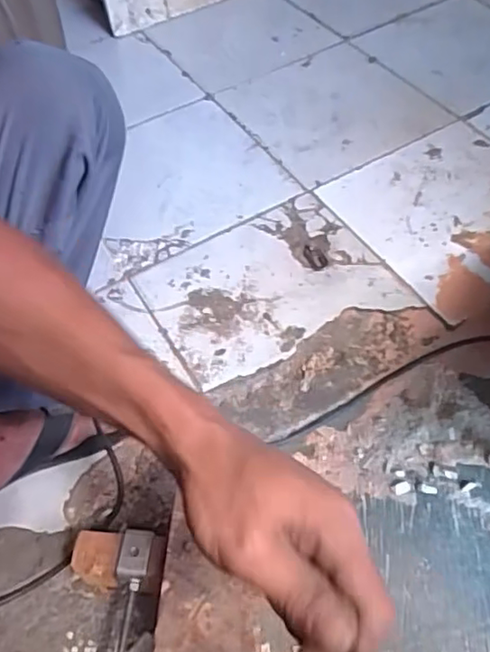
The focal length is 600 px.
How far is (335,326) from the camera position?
2.447 ft

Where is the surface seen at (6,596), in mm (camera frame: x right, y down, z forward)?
(-226, 255, 593)

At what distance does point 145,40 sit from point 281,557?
1072 mm

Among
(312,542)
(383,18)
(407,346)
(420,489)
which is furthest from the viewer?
(383,18)

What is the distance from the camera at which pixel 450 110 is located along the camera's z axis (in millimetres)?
960

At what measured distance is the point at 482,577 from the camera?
586 mm

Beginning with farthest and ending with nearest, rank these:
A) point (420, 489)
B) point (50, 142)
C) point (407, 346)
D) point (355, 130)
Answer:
point (355, 130) > point (407, 346) > point (420, 489) > point (50, 142)

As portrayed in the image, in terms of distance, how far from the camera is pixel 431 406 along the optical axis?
0.681 m

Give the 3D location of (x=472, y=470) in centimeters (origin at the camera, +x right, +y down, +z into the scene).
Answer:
(23.6, 14.8, 64.1)

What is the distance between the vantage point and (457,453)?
652 millimetres

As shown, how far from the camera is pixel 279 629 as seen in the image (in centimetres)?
57.0

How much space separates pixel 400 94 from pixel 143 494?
756 mm

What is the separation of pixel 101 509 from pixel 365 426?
0.968ft

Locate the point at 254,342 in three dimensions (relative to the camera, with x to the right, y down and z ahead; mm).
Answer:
(11, 18, 733)

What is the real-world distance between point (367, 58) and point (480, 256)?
18.45 inches

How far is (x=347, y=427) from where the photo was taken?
26.53 inches

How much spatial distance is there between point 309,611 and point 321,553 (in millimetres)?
24

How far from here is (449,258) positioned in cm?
78.9

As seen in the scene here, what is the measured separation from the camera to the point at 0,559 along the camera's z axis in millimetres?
611

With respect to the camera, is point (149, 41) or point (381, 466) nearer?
point (381, 466)

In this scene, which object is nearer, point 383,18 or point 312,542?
point 312,542

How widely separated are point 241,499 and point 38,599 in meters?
0.404

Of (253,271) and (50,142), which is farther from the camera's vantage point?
(253,271)
